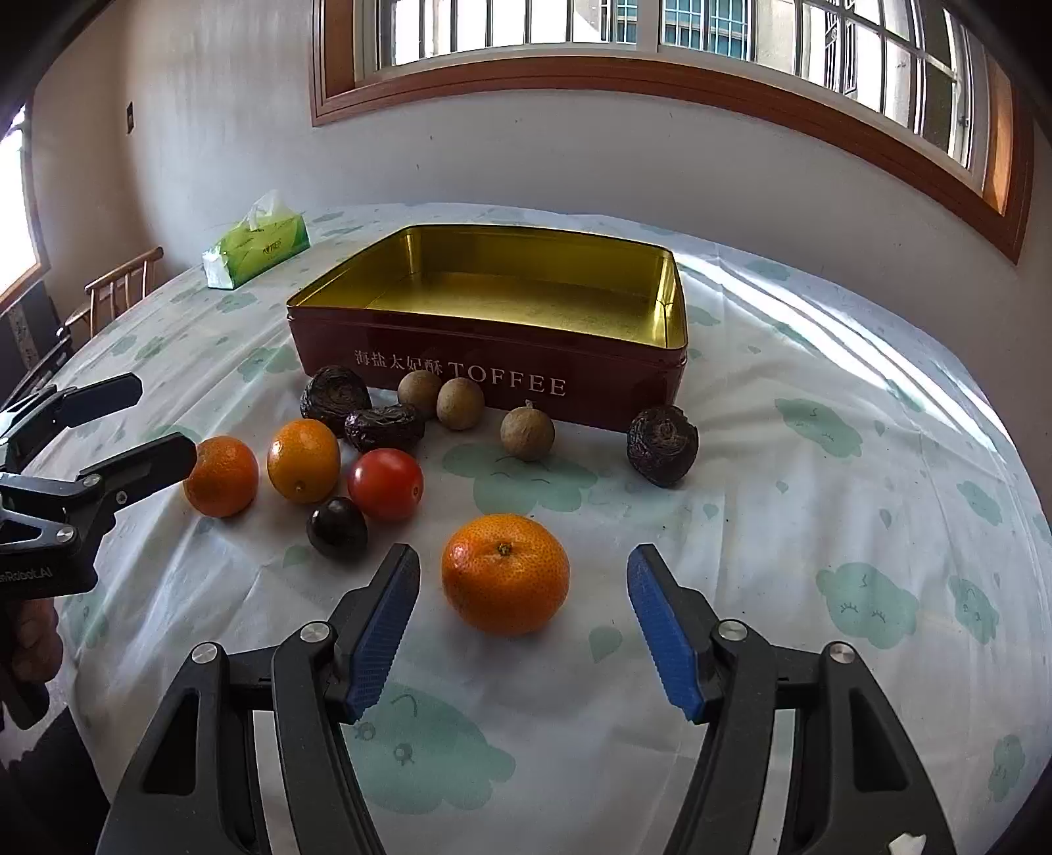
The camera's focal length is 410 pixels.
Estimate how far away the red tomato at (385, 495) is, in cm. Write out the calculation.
Actual size ≈ 3.0 cm
Endpoints: (385, 448), (385, 523)
Size in pixels = 523 − 448 = 75 px
Depth = focal length × actual size / size in pixels = 410 × 3.0 / 75 = 16.4 cm
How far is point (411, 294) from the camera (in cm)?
31.9
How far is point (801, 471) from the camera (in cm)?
18.3
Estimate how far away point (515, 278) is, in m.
0.338
